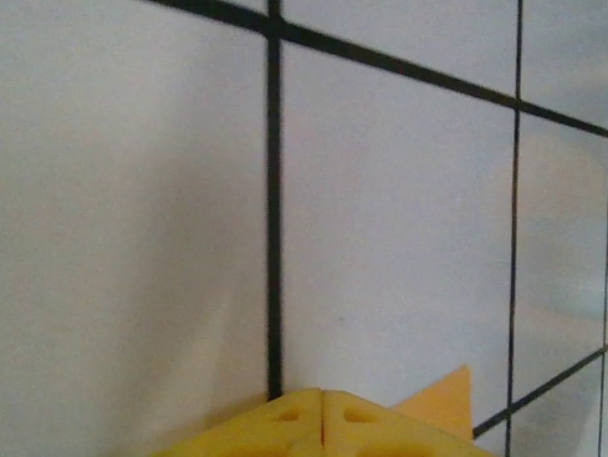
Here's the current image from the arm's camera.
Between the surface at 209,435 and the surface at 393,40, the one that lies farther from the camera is the surface at 393,40.
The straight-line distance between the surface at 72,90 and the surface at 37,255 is 2 centimeters.
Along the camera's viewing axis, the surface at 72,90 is 7 centimeters out.
